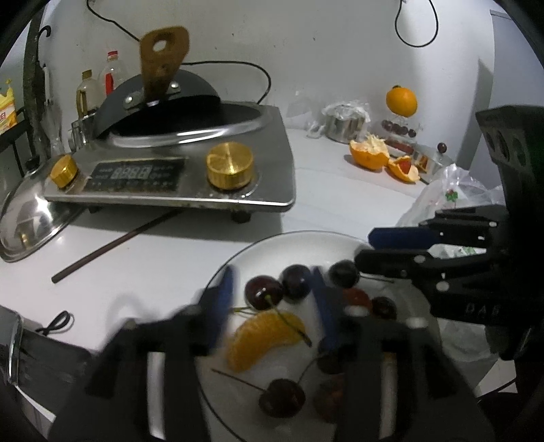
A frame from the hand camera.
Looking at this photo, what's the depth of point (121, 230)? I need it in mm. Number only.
208
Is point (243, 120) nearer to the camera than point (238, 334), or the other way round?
point (238, 334)
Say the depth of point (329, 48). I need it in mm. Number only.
432
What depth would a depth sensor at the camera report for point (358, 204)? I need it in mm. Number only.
293
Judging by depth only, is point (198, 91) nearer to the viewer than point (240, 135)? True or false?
False.
